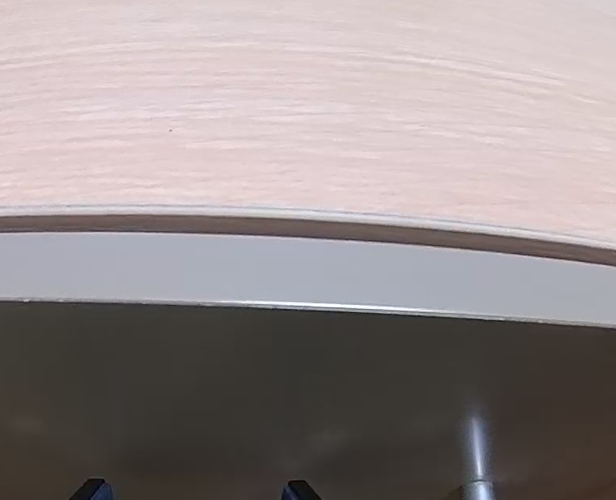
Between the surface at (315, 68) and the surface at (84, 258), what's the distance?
approximately 7.6 centimeters
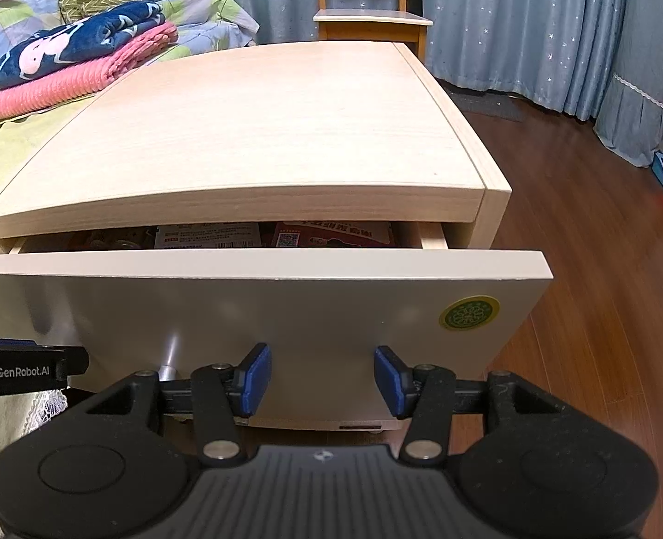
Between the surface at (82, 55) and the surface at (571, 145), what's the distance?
approximately 184.7 centimeters
